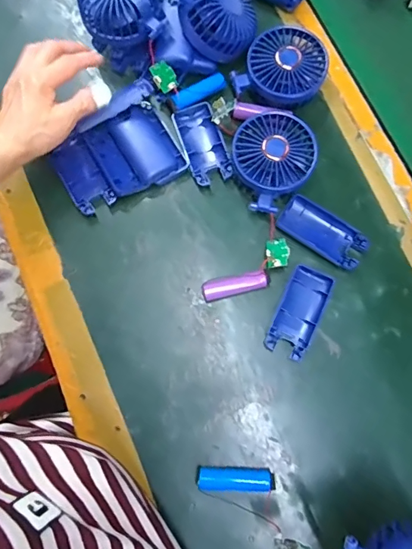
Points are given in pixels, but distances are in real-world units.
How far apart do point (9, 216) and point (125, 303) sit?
0.534 ft

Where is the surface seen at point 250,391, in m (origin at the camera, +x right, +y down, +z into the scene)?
(0.045, 0.116, 0.437)

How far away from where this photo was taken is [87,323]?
1.471 feet

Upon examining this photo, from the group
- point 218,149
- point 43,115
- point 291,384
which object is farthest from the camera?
point 218,149

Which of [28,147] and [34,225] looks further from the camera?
[34,225]

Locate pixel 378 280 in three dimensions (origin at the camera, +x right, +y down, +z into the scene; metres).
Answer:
(0.186, 0.006, 0.473)

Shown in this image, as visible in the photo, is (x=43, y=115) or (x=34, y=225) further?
(x=34, y=225)

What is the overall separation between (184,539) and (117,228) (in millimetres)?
313

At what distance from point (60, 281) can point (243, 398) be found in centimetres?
22.1

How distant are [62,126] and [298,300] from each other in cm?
28.4

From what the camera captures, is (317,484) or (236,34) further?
(236,34)

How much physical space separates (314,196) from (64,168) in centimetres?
27.8

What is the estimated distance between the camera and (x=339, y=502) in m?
0.42

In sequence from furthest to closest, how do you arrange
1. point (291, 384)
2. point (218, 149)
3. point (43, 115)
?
point (218, 149) → point (291, 384) → point (43, 115)

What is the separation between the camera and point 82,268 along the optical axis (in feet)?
1.52

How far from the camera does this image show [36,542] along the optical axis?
0.768ft

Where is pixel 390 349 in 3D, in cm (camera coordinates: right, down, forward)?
(19.0, 7.7, 45.2)

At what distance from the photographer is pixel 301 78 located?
1.554 ft

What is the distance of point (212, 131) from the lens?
49.5 cm

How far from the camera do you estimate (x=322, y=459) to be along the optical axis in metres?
0.43

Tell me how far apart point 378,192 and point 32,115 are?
0.37 metres

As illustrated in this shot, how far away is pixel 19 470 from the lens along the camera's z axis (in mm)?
275

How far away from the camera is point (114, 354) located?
0.45 m
